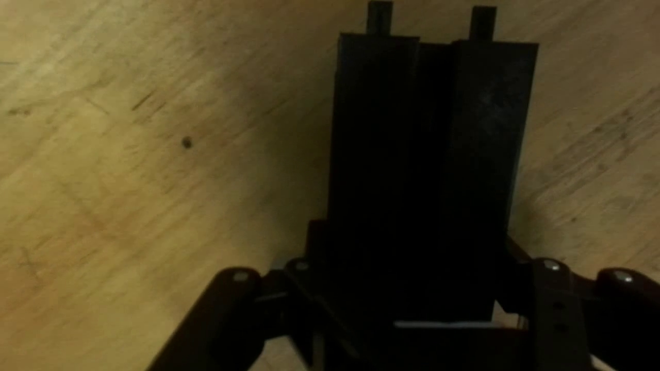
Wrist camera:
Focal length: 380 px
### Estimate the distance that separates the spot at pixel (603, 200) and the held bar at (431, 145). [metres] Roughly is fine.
0.09

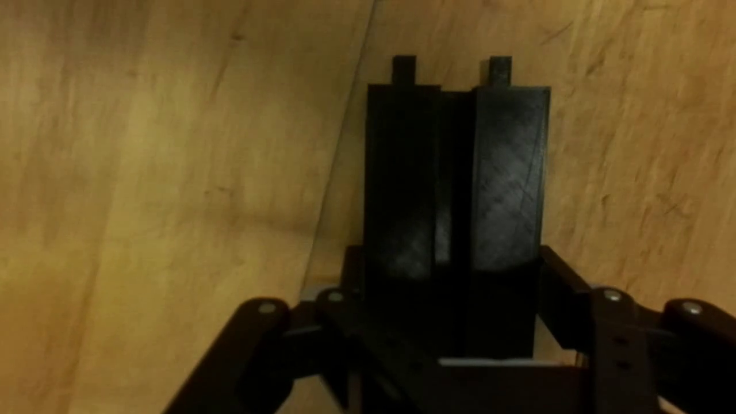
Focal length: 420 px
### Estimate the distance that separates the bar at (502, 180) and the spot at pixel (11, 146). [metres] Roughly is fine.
0.17

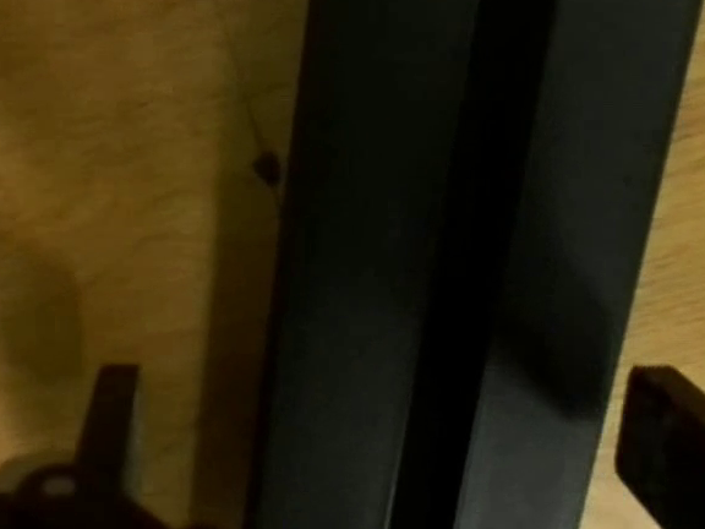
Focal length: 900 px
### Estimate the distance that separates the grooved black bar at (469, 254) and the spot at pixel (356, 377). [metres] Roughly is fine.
0.03

